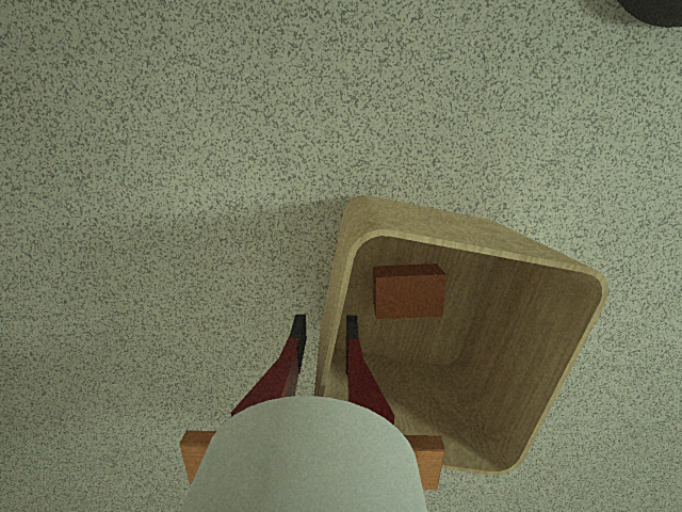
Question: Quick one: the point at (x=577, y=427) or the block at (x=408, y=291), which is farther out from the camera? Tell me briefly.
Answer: The point at (x=577, y=427) is deeper.

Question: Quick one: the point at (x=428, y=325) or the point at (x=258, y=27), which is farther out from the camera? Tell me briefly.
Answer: The point at (x=428, y=325) is deeper.

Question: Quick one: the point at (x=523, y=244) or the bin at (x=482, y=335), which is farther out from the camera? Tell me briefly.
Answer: The bin at (x=482, y=335) is deeper.

